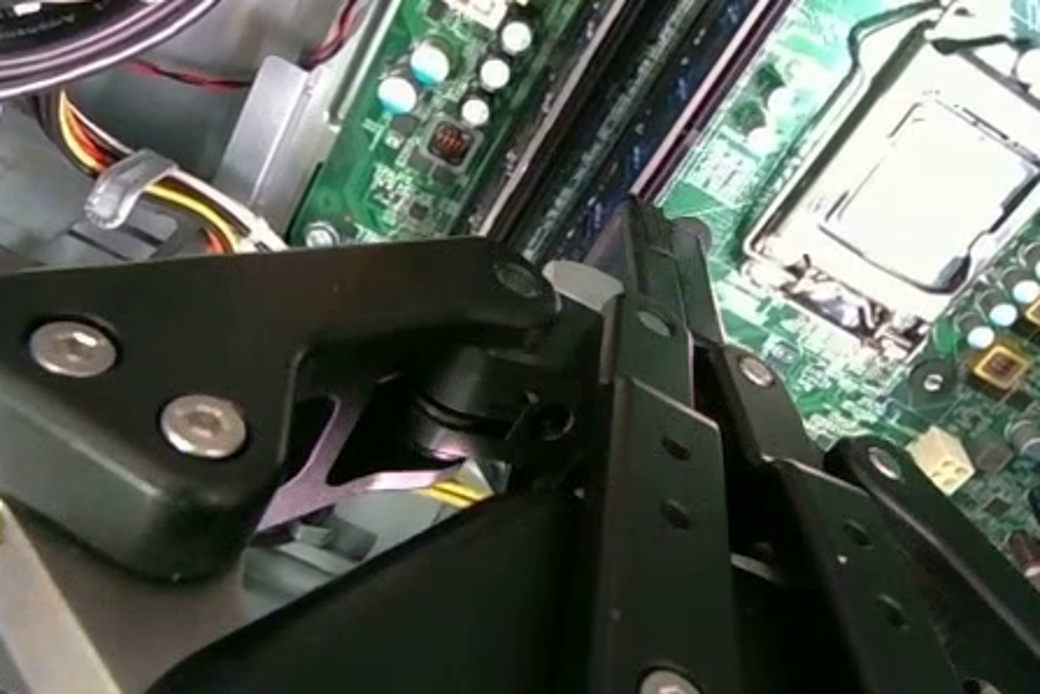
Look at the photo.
- What is the distance between the camera and the processor socket at (943,159)? Measure in cm.
- 20cm.
- Can you estimate how wide the processor socket at (943,159) actually is? Measure in cm.
- 7cm.
